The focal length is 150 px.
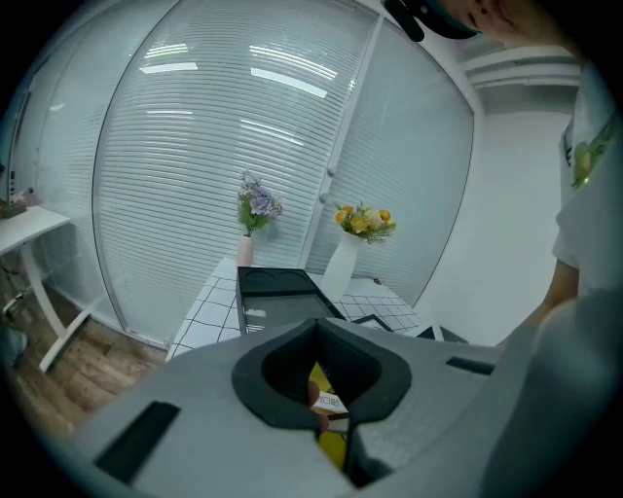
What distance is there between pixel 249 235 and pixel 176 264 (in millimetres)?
385

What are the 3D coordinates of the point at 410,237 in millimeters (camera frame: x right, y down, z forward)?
(581, -68, 785)

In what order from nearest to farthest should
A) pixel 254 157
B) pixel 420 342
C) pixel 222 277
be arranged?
pixel 420 342, pixel 222 277, pixel 254 157

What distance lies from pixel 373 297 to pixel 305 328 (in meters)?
0.590

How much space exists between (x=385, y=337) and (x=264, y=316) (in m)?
0.250

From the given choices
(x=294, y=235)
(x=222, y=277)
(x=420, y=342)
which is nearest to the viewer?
(x=420, y=342)

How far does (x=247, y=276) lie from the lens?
0.351 meters

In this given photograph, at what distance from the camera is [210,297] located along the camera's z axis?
329 mm

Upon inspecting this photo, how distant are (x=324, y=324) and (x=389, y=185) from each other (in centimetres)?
74.5

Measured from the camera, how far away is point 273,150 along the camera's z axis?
470 mm

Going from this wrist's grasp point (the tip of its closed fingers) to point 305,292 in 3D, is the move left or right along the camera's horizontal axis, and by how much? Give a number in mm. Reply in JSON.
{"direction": "left", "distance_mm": 28}

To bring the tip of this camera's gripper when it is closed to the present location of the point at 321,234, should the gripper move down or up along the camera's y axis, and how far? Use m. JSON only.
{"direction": "up", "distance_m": 0.116}

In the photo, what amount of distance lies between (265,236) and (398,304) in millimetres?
647

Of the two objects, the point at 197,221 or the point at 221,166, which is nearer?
the point at 221,166

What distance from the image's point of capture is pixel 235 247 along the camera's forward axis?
548mm

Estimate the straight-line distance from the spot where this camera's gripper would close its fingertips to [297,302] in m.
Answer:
0.245

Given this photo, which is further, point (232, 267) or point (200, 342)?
point (232, 267)

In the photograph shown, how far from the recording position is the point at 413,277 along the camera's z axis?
36.57 inches

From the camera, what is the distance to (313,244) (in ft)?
2.106

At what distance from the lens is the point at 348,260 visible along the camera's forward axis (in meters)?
0.474

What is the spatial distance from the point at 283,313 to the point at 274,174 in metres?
0.473

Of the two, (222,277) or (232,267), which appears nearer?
(222,277)

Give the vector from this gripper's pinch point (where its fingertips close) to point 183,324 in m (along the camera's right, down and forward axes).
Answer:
(-0.274, 0.102, 0.115)

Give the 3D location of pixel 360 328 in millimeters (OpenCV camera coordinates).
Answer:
(31, 51, 86)

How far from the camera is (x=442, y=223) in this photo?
0.832m

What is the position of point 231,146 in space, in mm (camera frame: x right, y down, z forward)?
(-292, -368, 423)

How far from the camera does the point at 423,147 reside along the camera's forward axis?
23.84 inches
